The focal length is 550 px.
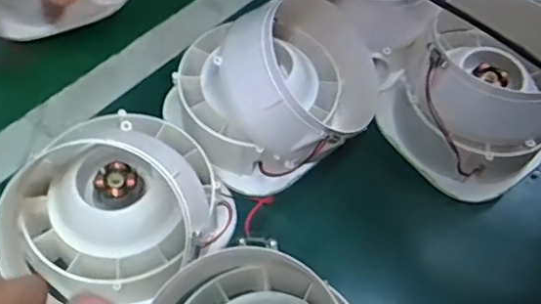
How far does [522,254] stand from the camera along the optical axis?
17.45 inches

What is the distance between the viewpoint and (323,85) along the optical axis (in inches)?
17.65

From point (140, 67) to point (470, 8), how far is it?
11.55 inches

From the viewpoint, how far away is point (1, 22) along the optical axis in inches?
19.93

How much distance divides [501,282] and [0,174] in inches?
16.01

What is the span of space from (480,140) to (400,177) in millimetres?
75

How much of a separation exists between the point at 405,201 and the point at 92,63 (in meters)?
0.34

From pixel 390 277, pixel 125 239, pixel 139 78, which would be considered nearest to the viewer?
pixel 125 239

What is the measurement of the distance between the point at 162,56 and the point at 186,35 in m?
0.03

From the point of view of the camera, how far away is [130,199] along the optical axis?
1.189ft

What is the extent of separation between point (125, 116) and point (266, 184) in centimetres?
11.9

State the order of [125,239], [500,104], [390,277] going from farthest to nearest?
[390,277], [500,104], [125,239]

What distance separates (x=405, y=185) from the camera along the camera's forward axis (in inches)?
18.36

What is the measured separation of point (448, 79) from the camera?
40.1cm

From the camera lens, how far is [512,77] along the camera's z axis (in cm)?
44.2

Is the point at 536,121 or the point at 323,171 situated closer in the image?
the point at 536,121

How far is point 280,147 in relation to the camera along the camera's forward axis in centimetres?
40.3

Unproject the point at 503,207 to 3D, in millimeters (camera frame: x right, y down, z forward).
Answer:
(195, 47, 458)

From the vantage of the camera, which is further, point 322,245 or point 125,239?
point 322,245

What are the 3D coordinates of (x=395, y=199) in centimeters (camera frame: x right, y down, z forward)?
(10.6, 4.0, 46.4)

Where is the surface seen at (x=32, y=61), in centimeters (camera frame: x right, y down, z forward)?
(-23.3, -8.9, 54.6)

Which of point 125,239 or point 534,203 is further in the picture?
point 534,203

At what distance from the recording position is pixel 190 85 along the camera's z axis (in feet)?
1.45
